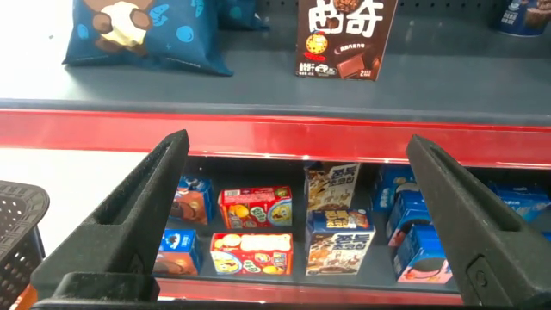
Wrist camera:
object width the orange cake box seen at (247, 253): 8.1 centimeters
